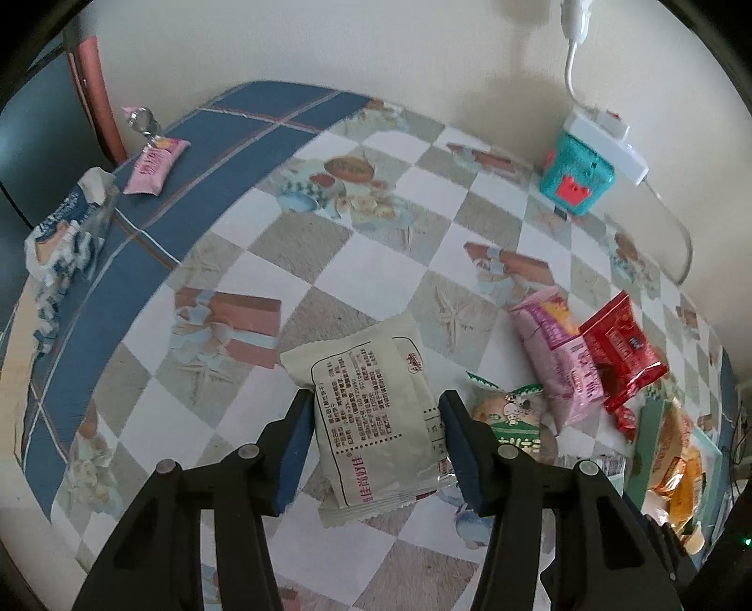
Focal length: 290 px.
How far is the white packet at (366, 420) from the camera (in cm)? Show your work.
Physical span ≈ 4.9 cm
Endpoints: (316, 433), (436, 402)
Span in the image = √((436 − 316)² + (433 − 402)²) = 124 px
Distance = focal length × physical span / span in the image = 290 × 4.9 / 124 = 11.5 cm
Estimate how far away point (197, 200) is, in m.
0.232
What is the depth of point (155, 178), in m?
0.219
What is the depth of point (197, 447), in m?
0.151
